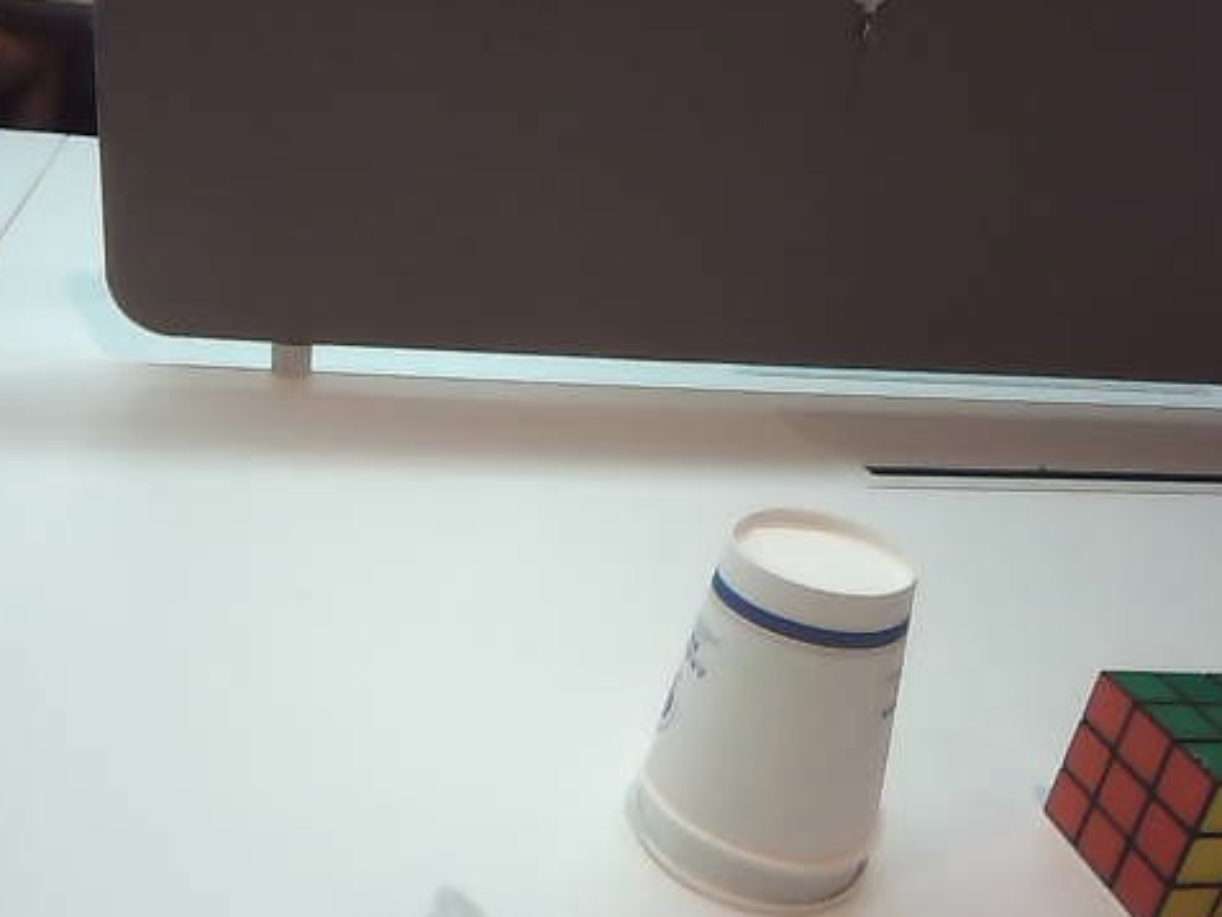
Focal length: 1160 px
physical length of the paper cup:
0.11 meters
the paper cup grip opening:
0.06 meters
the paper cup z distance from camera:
0.31 meters
